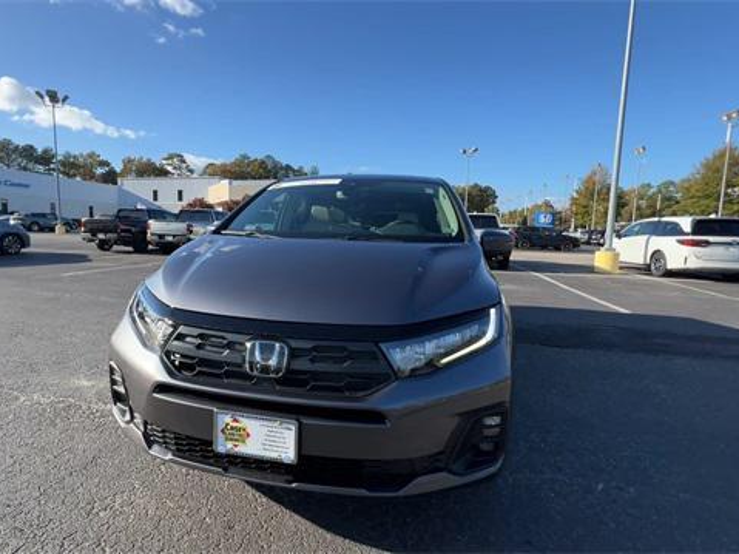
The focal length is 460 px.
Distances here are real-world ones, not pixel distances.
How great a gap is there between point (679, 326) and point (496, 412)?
18.3 ft

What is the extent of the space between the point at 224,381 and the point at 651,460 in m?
2.42

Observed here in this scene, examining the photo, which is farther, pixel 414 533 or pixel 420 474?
pixel 414 533

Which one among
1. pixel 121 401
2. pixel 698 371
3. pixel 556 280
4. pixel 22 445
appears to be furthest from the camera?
pixel 556 280

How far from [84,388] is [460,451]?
9.57 feet

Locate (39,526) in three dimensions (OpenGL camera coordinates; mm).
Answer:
(-1393, -1055, -1834)

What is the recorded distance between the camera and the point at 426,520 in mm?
2041

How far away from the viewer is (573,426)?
10.0 feet

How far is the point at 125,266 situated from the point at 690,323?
11.4 meters

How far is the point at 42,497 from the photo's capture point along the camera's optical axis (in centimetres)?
202

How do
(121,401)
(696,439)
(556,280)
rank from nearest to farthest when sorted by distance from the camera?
(121,401), (696,439), (556,280)

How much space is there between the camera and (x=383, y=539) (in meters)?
1.92

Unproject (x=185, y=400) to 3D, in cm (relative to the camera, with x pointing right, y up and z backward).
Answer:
(-70, -47, -170)

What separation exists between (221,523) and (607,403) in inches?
111

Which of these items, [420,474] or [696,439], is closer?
[420,474]

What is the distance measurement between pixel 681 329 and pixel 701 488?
4173mm

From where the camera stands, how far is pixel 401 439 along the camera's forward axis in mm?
1613

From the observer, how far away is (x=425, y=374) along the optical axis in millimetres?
1699

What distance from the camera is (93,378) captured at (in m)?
3.47

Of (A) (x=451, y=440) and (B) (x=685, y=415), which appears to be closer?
(A) (x=451, y=440)

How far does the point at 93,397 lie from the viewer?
10.2 ft

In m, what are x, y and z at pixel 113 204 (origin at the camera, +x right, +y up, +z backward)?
(-35.43, 10.01, -60.95)

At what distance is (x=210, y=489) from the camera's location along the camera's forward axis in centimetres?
217
